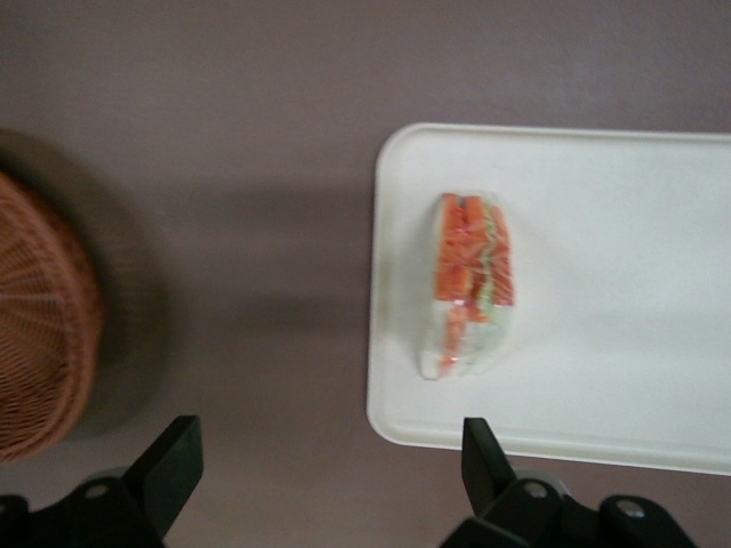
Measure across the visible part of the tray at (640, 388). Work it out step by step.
Real size ≈ 27.2 cm
Opposite edges: (547, 457), (560, 130)
Apparent size = √((560 − 547)² + (457 − 130)²) = 327 px
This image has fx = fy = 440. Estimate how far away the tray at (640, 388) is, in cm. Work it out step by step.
Depth = focal length × real size / apparent size = 440 × 27.2 / 327 = 36.6 cm
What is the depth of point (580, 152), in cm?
31.4
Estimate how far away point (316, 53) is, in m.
0.31
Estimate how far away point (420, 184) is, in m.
0.33
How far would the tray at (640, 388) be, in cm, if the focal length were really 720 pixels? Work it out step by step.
Depth = focal length × real size / apparent size = 720 × 27.2 / 327 = 59.9 cm
